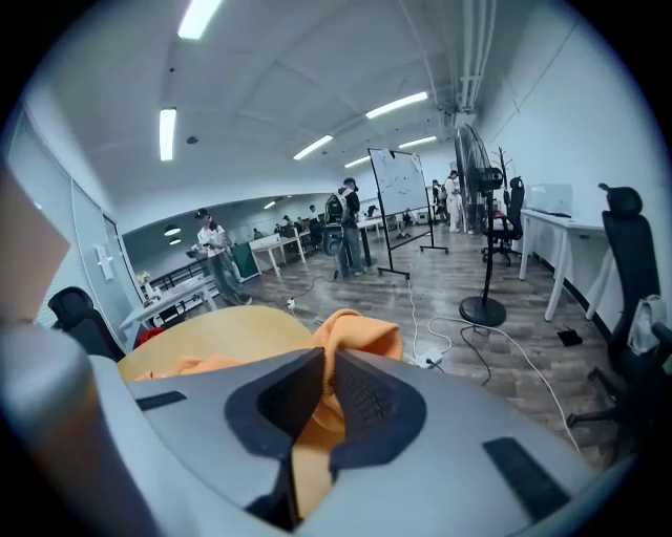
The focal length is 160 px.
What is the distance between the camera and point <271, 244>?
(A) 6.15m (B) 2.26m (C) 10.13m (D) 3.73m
D
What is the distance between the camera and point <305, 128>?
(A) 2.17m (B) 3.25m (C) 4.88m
B
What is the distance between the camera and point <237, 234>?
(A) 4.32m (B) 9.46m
A
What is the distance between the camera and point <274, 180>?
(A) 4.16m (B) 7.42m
A
